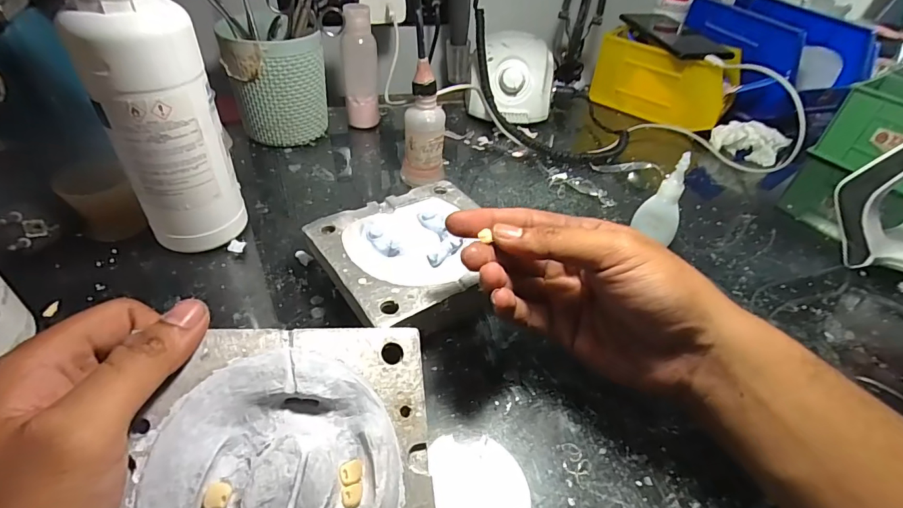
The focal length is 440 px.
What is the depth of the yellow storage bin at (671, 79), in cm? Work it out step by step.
Endpoints: (599, 48), (733, 100)
True size ~ 19.2 cm
Apparent size = sqrt((733 - 599)**2 + (100 - 48)**2) = 144 px
Depth = focal length * true size / apparent size = 440 * 19.2 / 144 = 58.7 cm
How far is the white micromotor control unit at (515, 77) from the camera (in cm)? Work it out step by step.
Endpoints: (513, 30), (513, 123)
True size ~ 11.8 cm
Apparent size = 123 - 30 = 93 px
Depth = focal length * true size / apparent size = 440 * 11.8 / 93 = 55.8 cm
